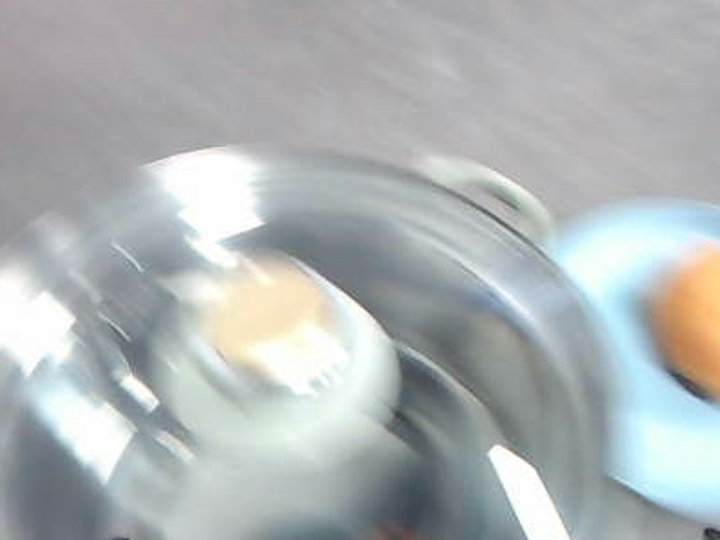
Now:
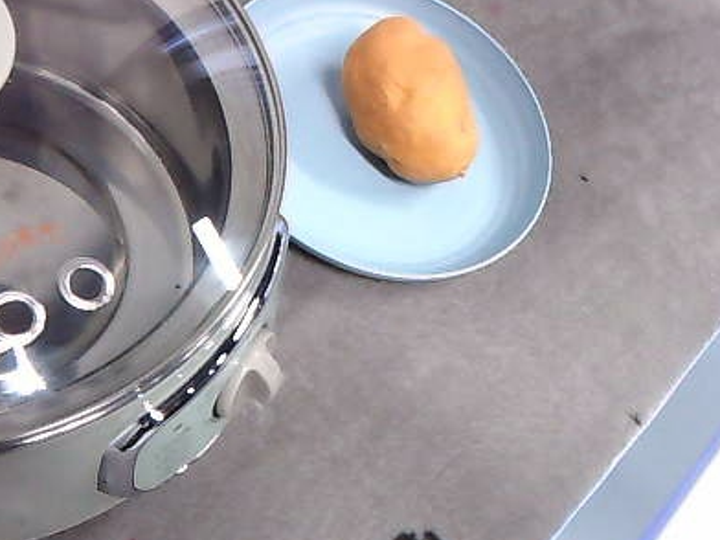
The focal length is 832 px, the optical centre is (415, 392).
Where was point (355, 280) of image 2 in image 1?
[675, 516]
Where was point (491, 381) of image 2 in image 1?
out of view
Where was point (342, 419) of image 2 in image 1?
out of view
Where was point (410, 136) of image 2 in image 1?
out of view
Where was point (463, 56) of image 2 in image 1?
out of view
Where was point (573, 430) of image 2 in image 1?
out of view
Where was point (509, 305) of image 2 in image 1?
out of view
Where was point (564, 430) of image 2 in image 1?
out of view
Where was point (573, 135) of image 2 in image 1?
out of view
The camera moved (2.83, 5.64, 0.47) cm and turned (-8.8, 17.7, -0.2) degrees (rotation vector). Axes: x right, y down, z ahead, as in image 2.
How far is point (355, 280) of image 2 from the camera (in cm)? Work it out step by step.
Same point in image 1: (675, 516)
Lens distortion: small
With the camera's turn undone = (675, 516) rotated by (8.8, -17.7, 0.2) degrees = (408, 384)
Parallax in y = 384 - 280 = 104 px
Pixels from centre = 384 - 392 = -8 px
Depth = (focal length * move down - pixels from centre * move ahead) / parallax = (832 * 5.64 - (-8) * 0.47) / 104 = (4692.48 - (-3.76)) / 104 = 4696.24 / 104 = 45.2 cm
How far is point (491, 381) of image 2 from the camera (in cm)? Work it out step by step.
Same point in image 1: out of view, so can't triangulate
Estimated depth ~ 45.8 cm
